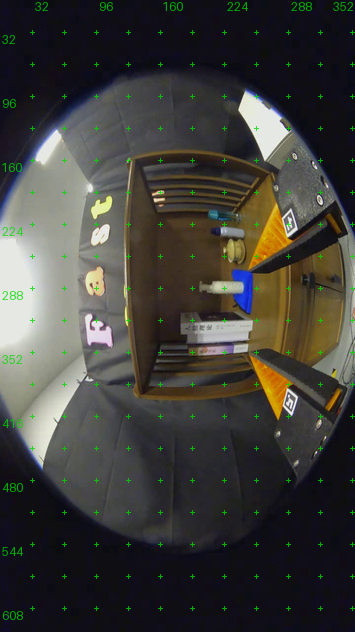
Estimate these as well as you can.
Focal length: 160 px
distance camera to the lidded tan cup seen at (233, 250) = 48 centimeters
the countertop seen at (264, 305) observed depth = 40 centimeters
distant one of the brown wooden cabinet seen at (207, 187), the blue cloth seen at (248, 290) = the blue cloth
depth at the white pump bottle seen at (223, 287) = 52 centimeters
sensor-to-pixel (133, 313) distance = 30 centimeters
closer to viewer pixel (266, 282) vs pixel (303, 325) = pixel (303, 325)
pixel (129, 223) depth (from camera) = 26 centimeters
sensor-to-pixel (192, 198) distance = 45 centimeters
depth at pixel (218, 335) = 49 centimeters
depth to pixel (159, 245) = 59 centimeters
